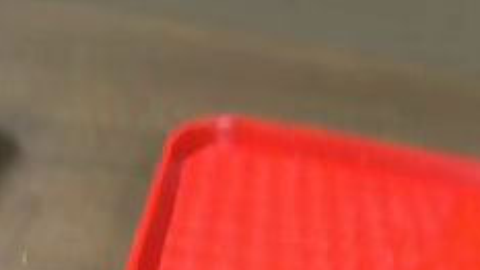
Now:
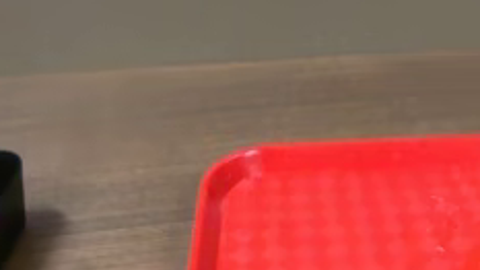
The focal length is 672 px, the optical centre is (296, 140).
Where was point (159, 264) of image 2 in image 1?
[109, 213]
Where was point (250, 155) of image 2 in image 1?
[221, 123]
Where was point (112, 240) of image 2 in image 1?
[64, 178]
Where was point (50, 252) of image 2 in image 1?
out of view
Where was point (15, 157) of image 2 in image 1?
out of view
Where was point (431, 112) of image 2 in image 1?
[402, 123]
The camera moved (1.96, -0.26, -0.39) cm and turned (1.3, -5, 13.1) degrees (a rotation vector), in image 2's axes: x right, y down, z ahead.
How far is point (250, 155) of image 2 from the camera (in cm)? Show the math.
Match in image 1: (221, 123)
Lens distortion: small
Corrected for the turn = (221, 123) rotated by (-1.3, 5, -13.1) degrees = (279, 149)
Shift in x = 279 - 250 = 29 px
Pixels from centre = 279 - 296 = -17 px
Depth = (focal length · move right - pixels from centre · move ahead) / shift = (672 · 1.96 - (-17) · (-0.39)) / 29 = (1317.12 - 6.63) / 29 = 1310.49 / 29 = 45.2 cm
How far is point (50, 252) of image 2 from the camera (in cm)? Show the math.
Match in image 1: out of view, so can't triangulate
Estimated depth ≈ 38.5 cm
